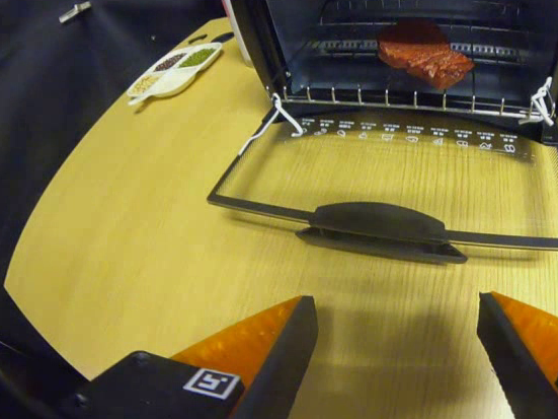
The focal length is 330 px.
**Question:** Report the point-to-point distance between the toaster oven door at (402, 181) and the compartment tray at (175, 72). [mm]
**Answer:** roughly 438 mm

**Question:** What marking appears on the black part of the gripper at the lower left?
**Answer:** It bears a white square marking with a black-and-white pattern inside it.

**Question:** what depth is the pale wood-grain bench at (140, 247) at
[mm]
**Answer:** roughly 313 mm

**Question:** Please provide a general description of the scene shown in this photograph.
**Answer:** A dark toaster oven stands on a yellowish wood-grain table with its door lowered open, and a reddish-brown item resembling a piece of meat rests on the rack inside. A white divided dish holding small items of different colours sits near the far left edge of the table. The black and orange fingers of a gripper are visible along the bottom of the view.

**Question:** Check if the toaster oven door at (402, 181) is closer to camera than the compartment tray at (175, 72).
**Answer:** yes

